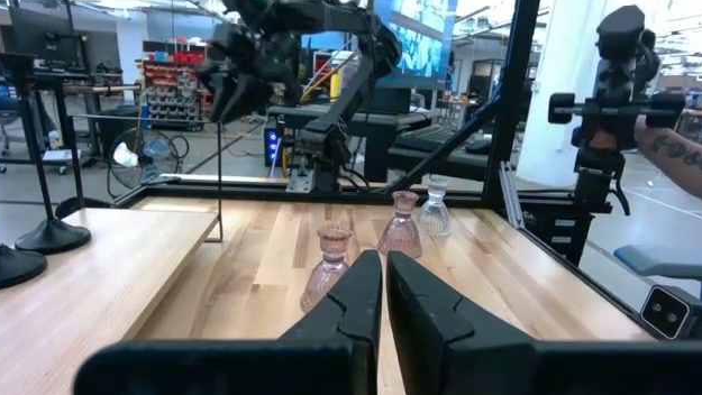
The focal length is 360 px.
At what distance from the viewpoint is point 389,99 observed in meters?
1.174

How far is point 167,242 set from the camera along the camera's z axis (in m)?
0.410

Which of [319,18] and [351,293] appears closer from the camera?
[351,293]

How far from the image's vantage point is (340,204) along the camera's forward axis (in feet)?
2.374

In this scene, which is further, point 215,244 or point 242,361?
point 215,244

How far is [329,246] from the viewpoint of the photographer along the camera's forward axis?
0.388m

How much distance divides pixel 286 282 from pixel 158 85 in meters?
3.299

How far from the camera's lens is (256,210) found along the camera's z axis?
0.644 metres

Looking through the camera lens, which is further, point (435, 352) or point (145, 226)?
point (145, 226)

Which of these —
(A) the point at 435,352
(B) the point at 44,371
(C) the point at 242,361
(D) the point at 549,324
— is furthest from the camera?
(D) the point at 549,324

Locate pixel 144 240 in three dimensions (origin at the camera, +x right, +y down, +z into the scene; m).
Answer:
(-0.236, 0.049, 0.412)

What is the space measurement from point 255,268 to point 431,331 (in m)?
0.438

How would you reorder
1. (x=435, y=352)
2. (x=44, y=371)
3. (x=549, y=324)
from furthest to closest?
(x=549, y=324) → (x=44, y=371) → (x=435, y=352)

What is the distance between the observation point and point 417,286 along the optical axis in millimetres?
80

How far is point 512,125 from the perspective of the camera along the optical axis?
78.3 cm

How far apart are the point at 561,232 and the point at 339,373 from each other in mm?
1011

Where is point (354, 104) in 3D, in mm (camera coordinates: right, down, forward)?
(7, -185, 729)

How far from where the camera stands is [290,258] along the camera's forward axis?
503mm

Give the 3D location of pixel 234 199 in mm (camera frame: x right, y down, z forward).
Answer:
(-224, 3, 696)

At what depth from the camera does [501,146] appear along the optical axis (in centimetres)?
79.4

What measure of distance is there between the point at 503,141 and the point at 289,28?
51.3cm

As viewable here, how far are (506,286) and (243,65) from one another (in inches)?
18.51

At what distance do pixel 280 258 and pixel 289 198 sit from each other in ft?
0.795
